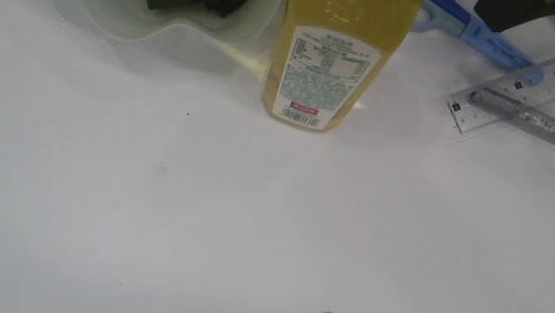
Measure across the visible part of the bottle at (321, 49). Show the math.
True size: about 5.6 cm
Opposite edges: (276, 38), (383, 66)
Size in the image = sqrt((383 - 276)^2 + (66 - 38)^2) = 111 px
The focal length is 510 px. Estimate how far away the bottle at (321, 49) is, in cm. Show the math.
Distance from the camera = focal length * true size / size in the image = 510 * 5.6 / 111 = 25.7 cm
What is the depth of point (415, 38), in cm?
37.2
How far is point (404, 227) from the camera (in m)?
0.353
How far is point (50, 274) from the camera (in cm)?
32.5
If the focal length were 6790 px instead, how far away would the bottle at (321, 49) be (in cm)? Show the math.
Distance from the camera = focal length * true size / size in the image = 6790 * 5.6 / 111 = 342.6 cm
